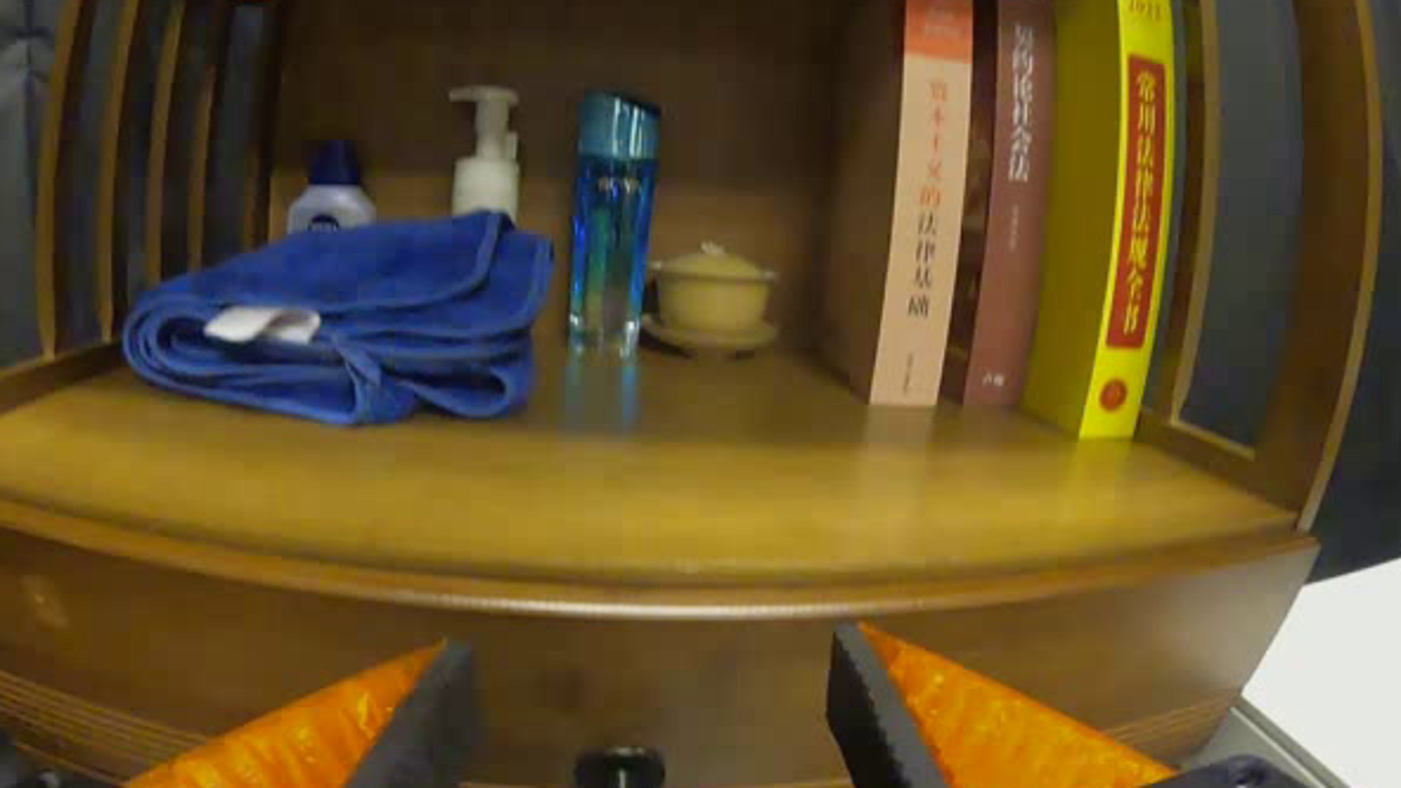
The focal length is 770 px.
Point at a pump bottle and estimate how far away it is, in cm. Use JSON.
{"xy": [486, 154], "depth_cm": 49.6}
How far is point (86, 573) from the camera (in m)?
0.178
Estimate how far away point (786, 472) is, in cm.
28.8
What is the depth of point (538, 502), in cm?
24.2
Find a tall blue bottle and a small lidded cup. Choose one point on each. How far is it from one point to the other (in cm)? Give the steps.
Tall blue bottle: at (614, 223), depth ≈ 49.1 cm
Small lidded cup: at (711, 294), depth ≈ 47.7 cm
Gap across the image ≈ 8.1 cm
Depth gap = 49.1 − 47.7 = 1.4 cm
Total distance = √(gap across the image² + depth gap²) = √(8.1² + 1.4²) = 8.2 cm
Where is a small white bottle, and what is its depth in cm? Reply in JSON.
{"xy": [327, 192], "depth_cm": 48.4}
